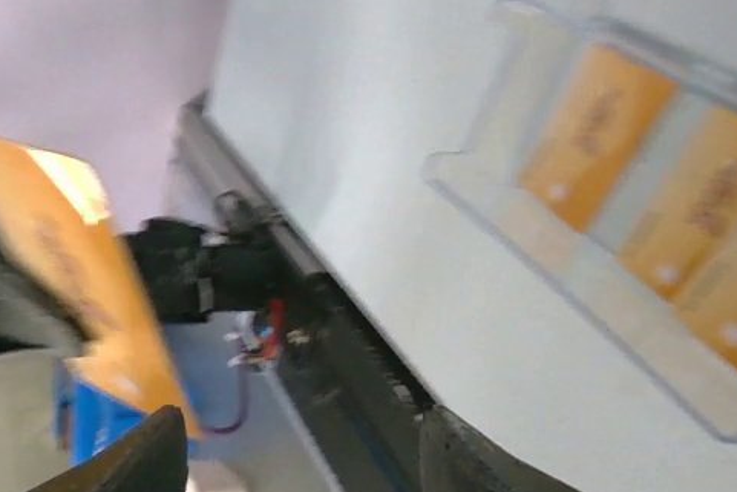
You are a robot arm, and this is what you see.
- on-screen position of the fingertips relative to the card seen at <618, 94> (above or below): Below
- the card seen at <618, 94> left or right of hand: Right
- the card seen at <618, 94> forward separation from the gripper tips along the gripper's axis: 8.3 inches
